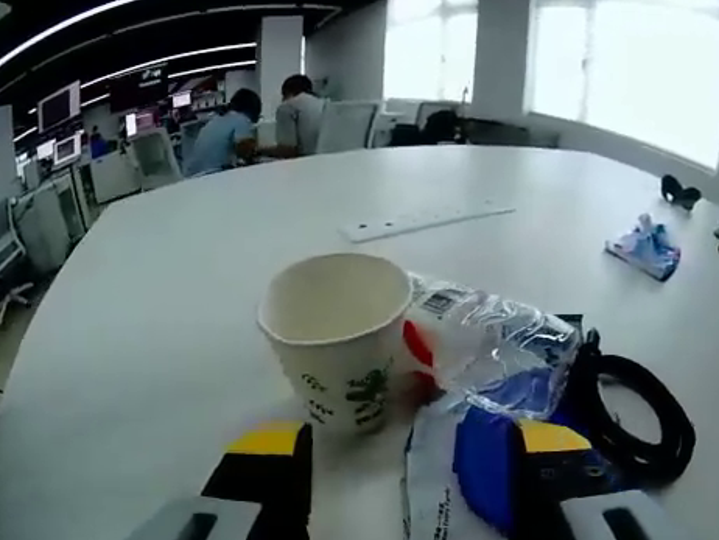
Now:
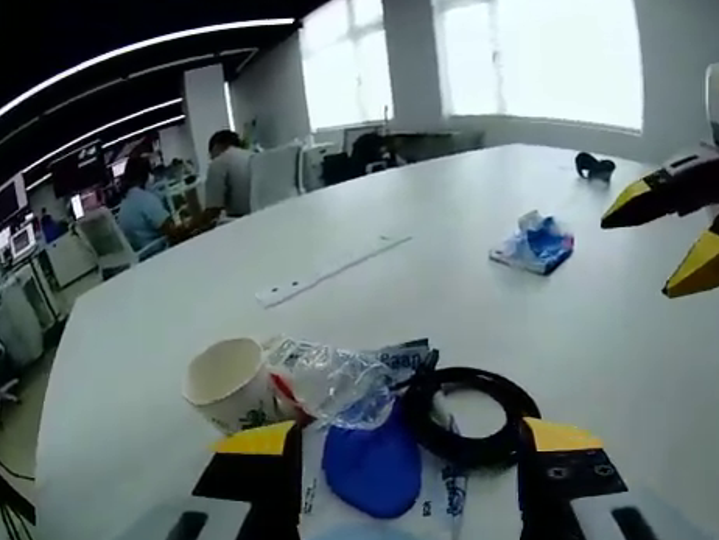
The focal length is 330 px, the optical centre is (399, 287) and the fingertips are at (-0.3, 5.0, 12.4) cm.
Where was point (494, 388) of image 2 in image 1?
[650, 390]
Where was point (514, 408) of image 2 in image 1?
[670, 416]
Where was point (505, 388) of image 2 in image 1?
[660, 392]
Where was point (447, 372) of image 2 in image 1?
[610, 361]
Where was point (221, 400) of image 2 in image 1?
[333, 345]
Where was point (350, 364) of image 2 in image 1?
[528, 327]
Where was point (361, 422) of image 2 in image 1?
[524, 407]
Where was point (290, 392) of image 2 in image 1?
[424, 351]
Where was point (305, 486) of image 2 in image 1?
[434, 500]
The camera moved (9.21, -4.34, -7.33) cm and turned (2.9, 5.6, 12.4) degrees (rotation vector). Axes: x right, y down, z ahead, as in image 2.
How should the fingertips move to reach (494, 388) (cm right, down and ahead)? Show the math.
Match in image 1: (650, 390)
Lens distortion: too large to triangulate
Estimated depth ≈ 27.2 cm
Right of the camera ≈ 8.2 cm
Down from the camera ≈ 8.8 cm
From the fingertips = (right, down, depth) − fingertips = (8.2, 8.8, 27.2) − (-0.3, 5.0, 12.4) = (8.5, 3.8, 14.8) cm
If I closed now, would that point be between the fingertips? no
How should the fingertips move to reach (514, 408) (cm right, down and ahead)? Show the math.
Match in image 1: (670, 416)
Lens distortion: too large to triangulate
Estimated depth ≈ 25.0 cm
Right of the camera ≈ 9.5 cm
Down from the camera ≈ 10.1 cm
From the fingertips = (right, down, depth) − fingertips = (9.5, 10.1, 25.0) − (-0.3, 5.0, 12.4) = (9.8, 5.1, 12.6) cm
If I closed now, would that point be between the fingertips? no
